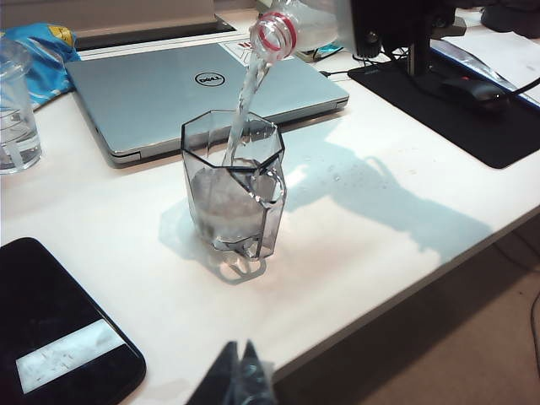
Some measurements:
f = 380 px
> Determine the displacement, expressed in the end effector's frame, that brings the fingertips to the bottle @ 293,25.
Right: 1.8 cm; up: 5.8 cm; forward: 23.3 cm.
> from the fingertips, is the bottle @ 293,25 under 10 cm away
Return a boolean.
False
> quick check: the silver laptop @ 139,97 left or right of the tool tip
Left.
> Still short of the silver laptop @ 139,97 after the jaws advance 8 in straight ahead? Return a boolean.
True
